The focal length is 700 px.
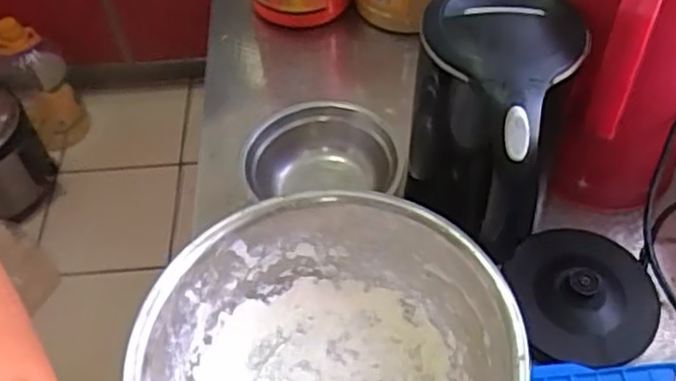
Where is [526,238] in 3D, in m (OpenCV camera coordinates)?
(0.191, 0.048, 0.699)

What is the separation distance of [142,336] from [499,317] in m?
0.28

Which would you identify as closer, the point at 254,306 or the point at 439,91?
the point at 254,306

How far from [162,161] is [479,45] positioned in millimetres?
1512

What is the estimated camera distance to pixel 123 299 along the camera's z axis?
5.587 ft

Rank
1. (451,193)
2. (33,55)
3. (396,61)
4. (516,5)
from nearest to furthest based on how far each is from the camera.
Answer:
(516,5), (451,193), (396,61), (33,55)

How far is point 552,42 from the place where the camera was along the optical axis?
1.838 ft

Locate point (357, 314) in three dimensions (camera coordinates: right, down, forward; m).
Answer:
(0.019, 0.116, 0.666)

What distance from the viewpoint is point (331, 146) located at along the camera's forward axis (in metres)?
0.78

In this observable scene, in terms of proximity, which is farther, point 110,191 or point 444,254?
point 110,191

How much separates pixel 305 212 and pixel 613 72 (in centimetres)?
28.8

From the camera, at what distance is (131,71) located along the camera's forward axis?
2.10 meters

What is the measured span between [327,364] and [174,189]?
1371 mm

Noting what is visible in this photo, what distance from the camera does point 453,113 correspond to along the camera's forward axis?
79.3 centimetres

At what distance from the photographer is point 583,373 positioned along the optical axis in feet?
1.75

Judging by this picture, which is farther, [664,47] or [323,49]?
[323,49]

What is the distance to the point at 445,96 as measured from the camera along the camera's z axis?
0.79 meters

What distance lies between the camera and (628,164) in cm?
69.7

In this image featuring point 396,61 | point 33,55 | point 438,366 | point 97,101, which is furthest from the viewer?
point 97,101

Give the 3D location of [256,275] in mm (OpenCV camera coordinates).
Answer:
(-74, 78, 656)

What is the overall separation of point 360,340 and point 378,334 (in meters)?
0.02

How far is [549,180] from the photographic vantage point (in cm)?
73.3

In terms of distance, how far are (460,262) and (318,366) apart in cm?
16.1
